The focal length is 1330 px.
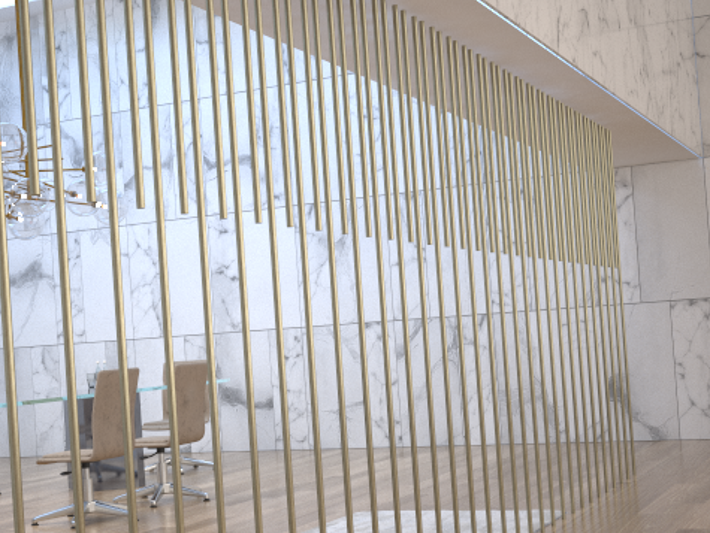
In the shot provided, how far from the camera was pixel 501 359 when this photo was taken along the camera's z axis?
12.8m

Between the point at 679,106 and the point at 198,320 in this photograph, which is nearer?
the point at 679,106

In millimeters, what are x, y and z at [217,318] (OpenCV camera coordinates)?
(-1451, 551, 13898)

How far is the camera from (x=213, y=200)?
13.9m

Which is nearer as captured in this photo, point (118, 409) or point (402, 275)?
point (402, 275)

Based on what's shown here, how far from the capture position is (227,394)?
13823mm

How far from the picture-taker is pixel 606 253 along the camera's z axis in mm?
9166

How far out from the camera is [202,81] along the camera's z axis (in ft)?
46.1

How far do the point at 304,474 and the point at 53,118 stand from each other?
26.5ft

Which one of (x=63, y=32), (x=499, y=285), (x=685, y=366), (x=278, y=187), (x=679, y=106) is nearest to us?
(x=499, y=285)

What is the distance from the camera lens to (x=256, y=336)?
13.7 meters

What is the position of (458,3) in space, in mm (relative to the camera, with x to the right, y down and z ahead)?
(438, -1133, 5828)

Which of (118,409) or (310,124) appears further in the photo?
(118,409)

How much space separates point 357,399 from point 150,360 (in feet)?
7.98

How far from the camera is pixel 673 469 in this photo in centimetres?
976

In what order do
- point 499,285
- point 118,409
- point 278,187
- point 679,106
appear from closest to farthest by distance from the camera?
point 499,285, point 118,409, point 679,106, point 278,187

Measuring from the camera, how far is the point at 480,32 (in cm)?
641

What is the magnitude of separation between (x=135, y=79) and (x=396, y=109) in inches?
386

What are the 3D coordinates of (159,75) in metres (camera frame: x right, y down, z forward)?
(-2.11, -2.06, 14.24)

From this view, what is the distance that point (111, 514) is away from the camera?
8538mm

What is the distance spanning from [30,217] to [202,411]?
189cm

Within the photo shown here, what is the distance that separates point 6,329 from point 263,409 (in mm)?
10854

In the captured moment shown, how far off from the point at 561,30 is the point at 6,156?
3.84m
